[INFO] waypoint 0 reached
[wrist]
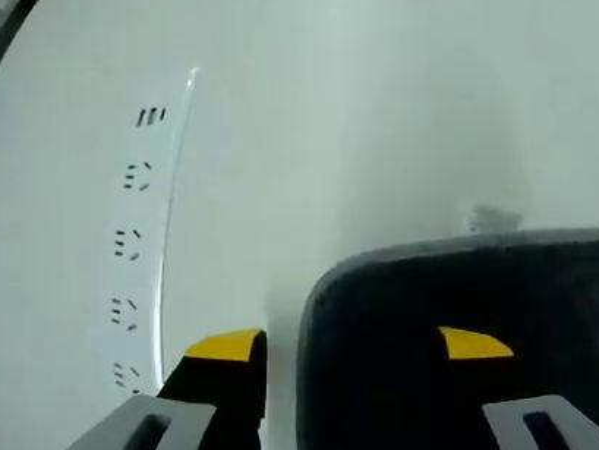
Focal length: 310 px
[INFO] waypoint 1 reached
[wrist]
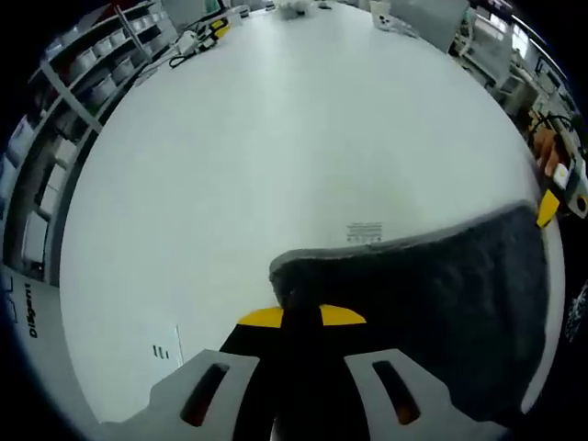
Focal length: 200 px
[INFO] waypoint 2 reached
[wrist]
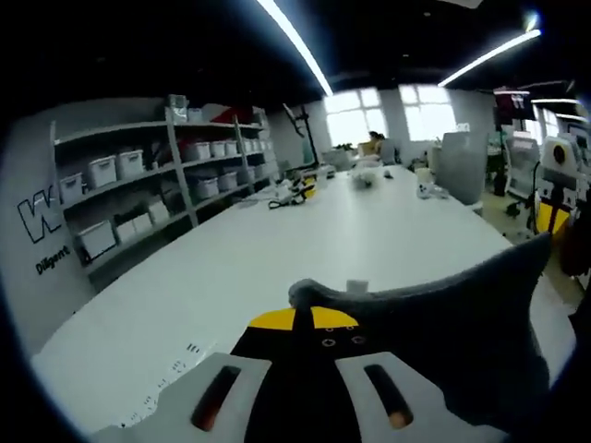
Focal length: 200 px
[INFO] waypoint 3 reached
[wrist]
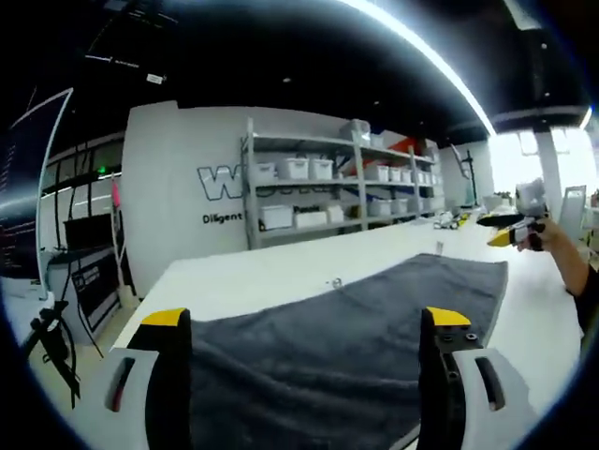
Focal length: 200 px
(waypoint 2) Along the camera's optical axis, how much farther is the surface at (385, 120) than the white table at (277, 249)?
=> around 412.5 centimetres
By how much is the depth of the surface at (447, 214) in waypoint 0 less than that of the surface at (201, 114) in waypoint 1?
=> 9.7 centimetres
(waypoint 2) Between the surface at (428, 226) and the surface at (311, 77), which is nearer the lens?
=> the surface at (428, 226)
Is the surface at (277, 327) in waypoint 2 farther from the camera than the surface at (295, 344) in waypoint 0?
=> no
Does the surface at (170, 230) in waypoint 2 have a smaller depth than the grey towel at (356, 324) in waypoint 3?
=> no
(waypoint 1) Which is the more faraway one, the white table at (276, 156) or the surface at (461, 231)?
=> the white table at (276, 156)
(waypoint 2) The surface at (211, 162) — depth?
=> around 335.6 centimetres
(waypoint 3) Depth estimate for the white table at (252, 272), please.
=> around 62.3 centimetres
